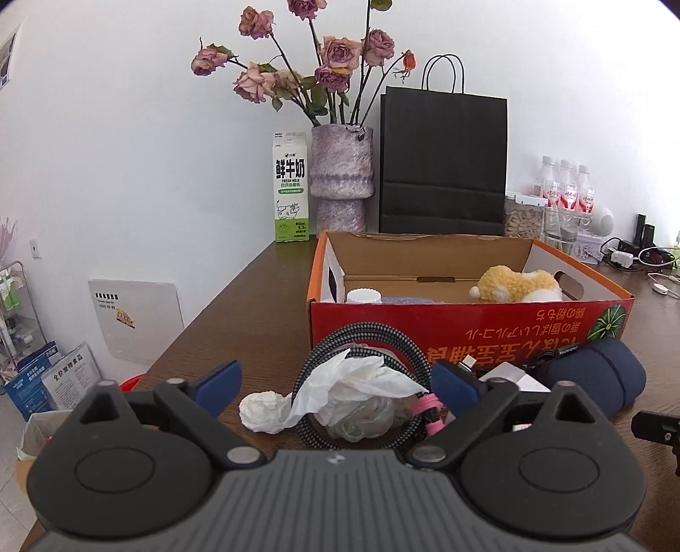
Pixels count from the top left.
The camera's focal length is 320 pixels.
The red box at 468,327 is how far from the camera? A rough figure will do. 22cm
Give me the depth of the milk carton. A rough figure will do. 63cm
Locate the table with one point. 238,306
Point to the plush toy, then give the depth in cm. 517,285, 31cm
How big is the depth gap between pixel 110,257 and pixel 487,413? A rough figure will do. 77cm
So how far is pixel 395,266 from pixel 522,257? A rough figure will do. 21cm
